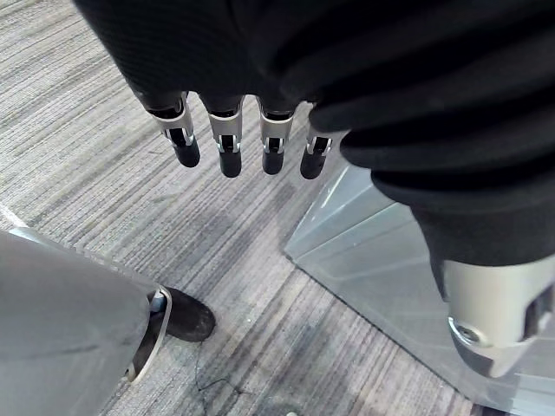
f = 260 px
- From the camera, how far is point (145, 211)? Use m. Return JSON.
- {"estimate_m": 0.524}
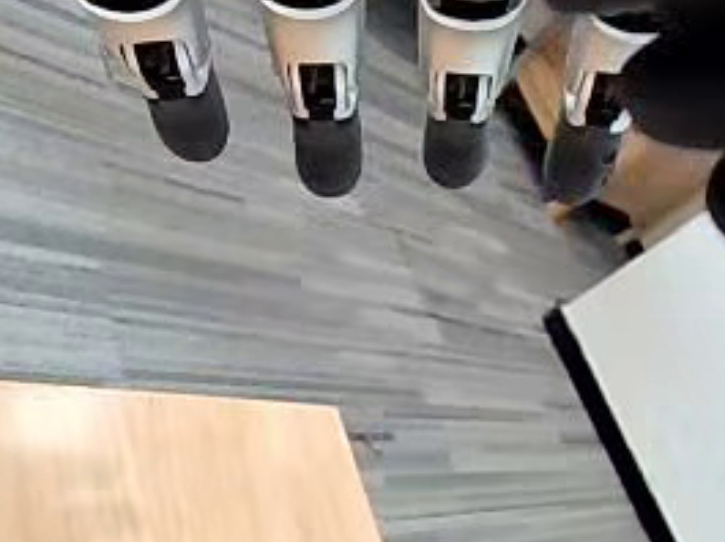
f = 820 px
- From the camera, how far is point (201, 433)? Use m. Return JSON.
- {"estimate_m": 0.304}
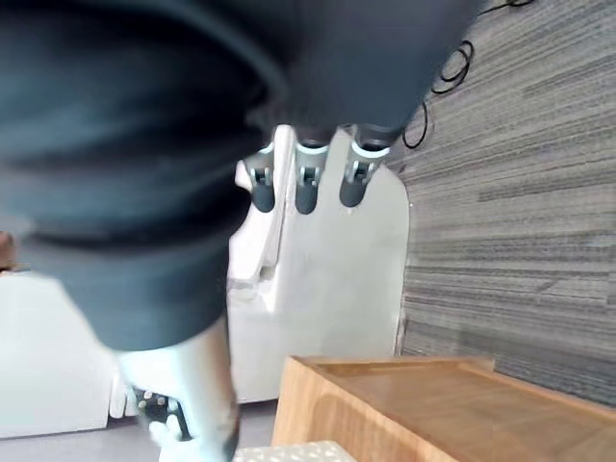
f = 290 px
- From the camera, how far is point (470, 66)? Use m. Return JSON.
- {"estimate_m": 0.719}
